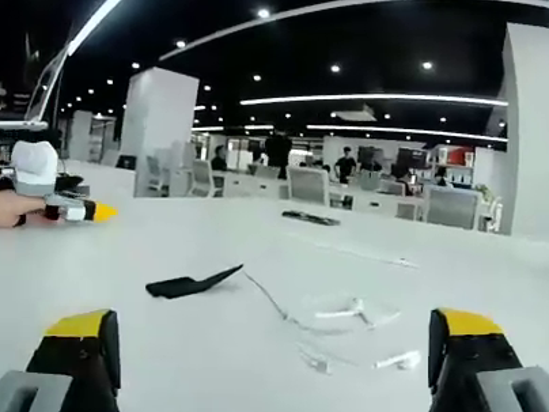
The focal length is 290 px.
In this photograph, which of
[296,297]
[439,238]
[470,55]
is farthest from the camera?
[470,55]

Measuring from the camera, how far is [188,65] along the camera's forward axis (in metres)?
4.781

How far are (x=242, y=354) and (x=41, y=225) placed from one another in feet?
1.313

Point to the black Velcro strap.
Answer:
(190, 282)

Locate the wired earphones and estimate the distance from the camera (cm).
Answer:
[396, 362], 15.5 cm

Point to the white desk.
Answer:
(548,317)

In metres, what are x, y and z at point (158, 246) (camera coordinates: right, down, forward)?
(-0.158, 0.057, 0.367)

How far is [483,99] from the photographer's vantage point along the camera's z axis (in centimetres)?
357.6

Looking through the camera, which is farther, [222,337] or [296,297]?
[296,297]

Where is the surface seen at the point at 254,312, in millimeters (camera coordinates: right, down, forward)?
(-16, 86, 223)

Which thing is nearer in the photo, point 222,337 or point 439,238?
point 222,337

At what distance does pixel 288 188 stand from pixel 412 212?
3.984ft

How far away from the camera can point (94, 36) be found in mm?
3459

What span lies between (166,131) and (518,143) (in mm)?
4991

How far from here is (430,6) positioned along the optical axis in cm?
217.7

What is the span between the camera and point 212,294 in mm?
247

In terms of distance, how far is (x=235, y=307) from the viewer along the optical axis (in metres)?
0.227

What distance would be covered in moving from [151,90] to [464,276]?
516.1 cm

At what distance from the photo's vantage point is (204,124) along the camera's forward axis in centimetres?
562.1

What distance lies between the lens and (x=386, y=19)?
269.5cm
